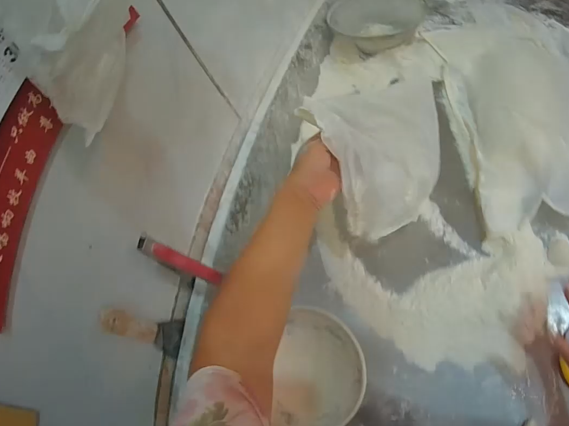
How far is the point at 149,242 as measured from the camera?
344 mm

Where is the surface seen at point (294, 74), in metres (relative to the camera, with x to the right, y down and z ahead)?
(0.010, -0.290, 0.663)

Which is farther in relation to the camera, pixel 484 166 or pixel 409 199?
pixel 484 166

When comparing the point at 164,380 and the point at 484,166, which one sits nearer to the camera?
the point at 164,380

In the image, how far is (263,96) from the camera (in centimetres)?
61.1

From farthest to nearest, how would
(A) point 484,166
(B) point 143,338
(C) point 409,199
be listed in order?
(A) point 484,166 > (C) point 409,199 > (B) point 143,338

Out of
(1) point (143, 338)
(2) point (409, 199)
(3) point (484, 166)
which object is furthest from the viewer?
(3) point (484, 166)

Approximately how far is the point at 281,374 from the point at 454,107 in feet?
1.987

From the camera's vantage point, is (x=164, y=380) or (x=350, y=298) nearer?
(x=164, y=380)

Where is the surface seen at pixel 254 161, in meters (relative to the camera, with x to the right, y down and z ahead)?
(-0.055, -0.090, 0.582)

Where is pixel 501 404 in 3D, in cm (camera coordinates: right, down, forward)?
(29.4, 28.4, 34.6)

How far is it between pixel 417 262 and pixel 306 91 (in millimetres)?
456

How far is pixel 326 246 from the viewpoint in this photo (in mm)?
589

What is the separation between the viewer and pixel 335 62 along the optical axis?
2.537 feet

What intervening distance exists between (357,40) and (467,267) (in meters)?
0.631

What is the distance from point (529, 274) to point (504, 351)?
0.129 m

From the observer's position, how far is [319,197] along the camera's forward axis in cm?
40.9

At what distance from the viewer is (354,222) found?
456mm

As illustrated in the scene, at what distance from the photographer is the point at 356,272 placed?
54.4cm

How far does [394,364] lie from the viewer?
0.454 metres

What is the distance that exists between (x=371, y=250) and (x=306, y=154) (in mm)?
230

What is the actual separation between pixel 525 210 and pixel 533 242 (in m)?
0.058

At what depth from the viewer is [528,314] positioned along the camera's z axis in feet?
1.244
